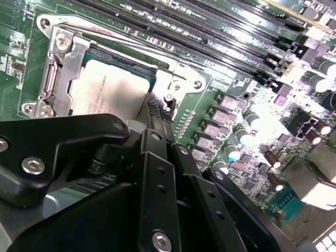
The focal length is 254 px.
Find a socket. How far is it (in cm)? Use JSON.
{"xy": [57, 71], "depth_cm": 14.6}
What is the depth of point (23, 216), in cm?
6.8
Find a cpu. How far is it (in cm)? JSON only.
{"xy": [107, 91], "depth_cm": 14.9}
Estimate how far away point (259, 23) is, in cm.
13.4
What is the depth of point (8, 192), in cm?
6.8
